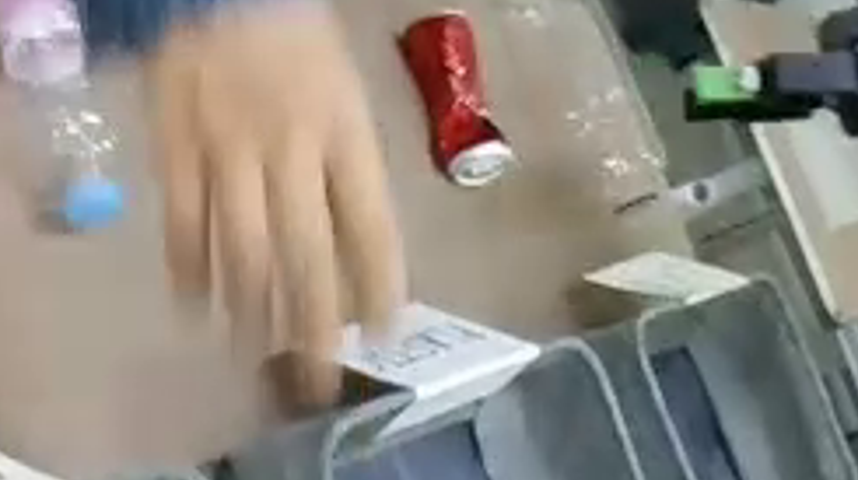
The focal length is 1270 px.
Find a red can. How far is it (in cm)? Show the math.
Position in the image: (471, 152)
Edge pixels: (429, 20), (481, 183)
Apparent size = sqrt((481 - 429)**2 + (183 - 20)**2) = 171 px
Actual size ~ 13.4 cm
Distance = focal length * actual size / apparent size = 1270 * 13.4 / 171 = 99.5 cm
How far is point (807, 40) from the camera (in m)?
2.27
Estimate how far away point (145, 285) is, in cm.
70.4
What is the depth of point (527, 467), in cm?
86.4
